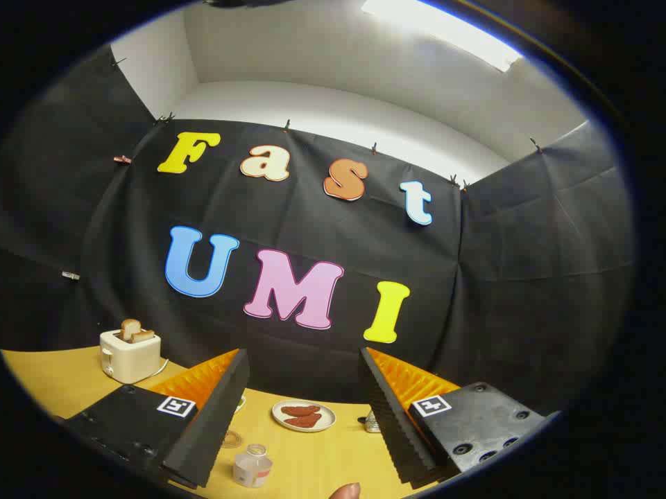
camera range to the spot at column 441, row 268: 38.4 in
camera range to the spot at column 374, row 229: 38.3 in
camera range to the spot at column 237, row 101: 52.7 in
